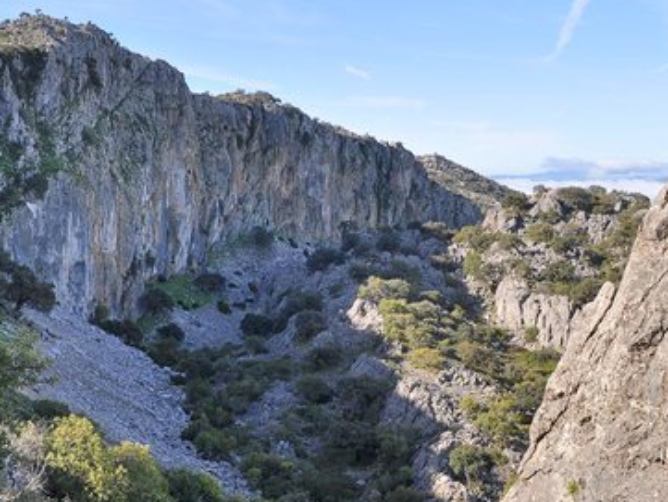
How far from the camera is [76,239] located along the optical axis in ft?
188

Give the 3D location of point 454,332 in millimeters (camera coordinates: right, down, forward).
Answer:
(8590, 5936, 55624)

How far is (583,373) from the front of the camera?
12.5m

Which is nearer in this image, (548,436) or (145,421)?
(548,436)

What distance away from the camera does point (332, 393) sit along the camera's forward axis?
1970 inches

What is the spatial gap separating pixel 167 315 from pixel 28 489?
57117 millimetres

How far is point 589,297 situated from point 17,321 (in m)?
38.8

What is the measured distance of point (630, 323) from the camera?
12019 millimetres

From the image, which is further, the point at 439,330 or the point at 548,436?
the point at 439,330

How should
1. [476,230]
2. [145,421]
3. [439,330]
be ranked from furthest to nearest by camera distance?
[476,230]
[439,330]
[145,421]

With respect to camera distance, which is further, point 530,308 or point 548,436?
point 530,308

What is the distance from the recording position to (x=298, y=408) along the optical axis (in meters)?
48.4

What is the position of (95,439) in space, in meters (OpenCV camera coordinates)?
(-7.31, 5.79, 22.09)

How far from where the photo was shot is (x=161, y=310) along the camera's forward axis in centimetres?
6937

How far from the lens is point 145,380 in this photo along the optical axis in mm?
50484

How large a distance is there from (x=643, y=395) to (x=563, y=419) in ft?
4.78

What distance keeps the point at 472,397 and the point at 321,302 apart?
26.5 metres

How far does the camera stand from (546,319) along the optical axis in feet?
184

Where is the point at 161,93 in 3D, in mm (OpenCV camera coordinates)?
(-18034, -16475, 76740)

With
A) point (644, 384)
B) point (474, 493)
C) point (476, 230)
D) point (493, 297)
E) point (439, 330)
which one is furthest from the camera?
point (476, 230)

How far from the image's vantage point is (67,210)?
5608 centimetres

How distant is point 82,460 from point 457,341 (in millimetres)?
35930

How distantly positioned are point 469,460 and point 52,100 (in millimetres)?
43023
